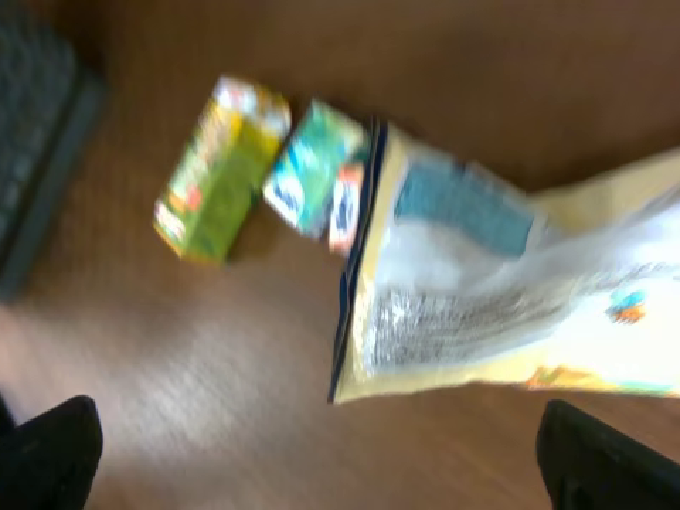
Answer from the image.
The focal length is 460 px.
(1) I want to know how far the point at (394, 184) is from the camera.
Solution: 20 cm
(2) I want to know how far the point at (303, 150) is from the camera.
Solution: 30 cm
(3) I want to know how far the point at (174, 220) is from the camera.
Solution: 33 cm
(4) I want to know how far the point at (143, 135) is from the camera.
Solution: 47 cm
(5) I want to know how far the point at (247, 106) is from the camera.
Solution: 32 cm
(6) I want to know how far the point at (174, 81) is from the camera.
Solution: 46 cm
